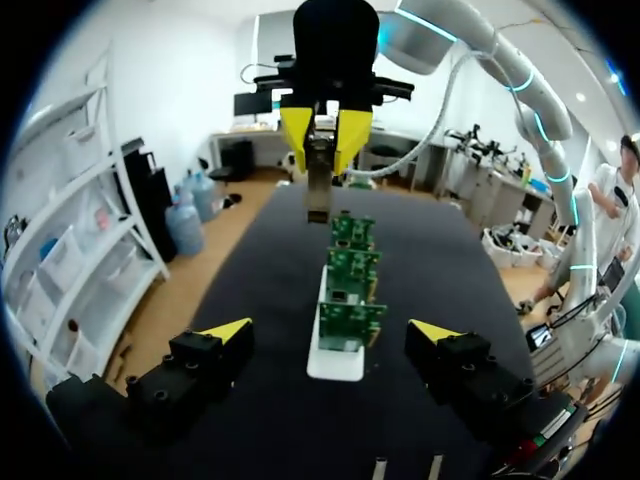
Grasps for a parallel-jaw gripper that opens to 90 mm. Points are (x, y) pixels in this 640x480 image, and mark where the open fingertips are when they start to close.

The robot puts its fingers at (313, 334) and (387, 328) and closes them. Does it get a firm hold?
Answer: No

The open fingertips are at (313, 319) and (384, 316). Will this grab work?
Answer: Yes

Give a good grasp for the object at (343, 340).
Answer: [[312, 310], [386, 320]]

